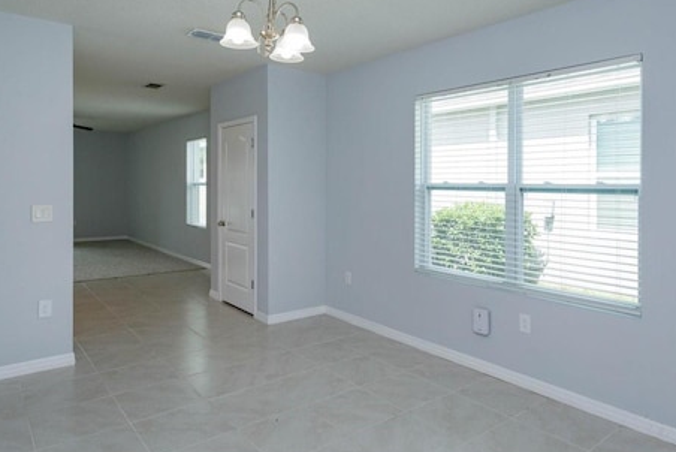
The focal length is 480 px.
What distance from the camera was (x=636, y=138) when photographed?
262 cm

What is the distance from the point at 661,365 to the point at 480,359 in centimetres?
118

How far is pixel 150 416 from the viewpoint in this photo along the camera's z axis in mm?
2810

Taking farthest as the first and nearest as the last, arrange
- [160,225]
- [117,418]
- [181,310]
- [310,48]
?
[160,225], [181,310], [117,418], [310,48]

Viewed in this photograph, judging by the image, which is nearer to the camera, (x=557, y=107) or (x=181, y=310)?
(x=557, y=107)

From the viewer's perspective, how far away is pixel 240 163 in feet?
16.6

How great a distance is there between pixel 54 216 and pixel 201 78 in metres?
2.34

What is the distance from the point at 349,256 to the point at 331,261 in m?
0.30

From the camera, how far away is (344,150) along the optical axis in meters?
4.68

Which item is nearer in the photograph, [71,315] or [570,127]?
[570,127]

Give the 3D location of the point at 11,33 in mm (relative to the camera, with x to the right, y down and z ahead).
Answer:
(-2194, -1295, 3282)

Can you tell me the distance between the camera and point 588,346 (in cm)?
286

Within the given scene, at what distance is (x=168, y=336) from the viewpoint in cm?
430

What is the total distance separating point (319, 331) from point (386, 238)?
104cm

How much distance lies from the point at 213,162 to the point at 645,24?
15.6 feet

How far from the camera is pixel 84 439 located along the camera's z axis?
101 inches

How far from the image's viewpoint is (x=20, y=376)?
3.38 metres

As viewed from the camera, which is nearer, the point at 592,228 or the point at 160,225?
the point at 592,228

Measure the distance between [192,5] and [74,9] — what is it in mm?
805

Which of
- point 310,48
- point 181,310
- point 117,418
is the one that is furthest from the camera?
point 181,310

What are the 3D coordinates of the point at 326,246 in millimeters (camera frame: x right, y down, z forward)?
(-113, 203, 4997)

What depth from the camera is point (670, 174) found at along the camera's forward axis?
2.48 metres

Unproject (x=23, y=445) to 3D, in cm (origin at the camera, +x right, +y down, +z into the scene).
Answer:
(-158, 110, 251)
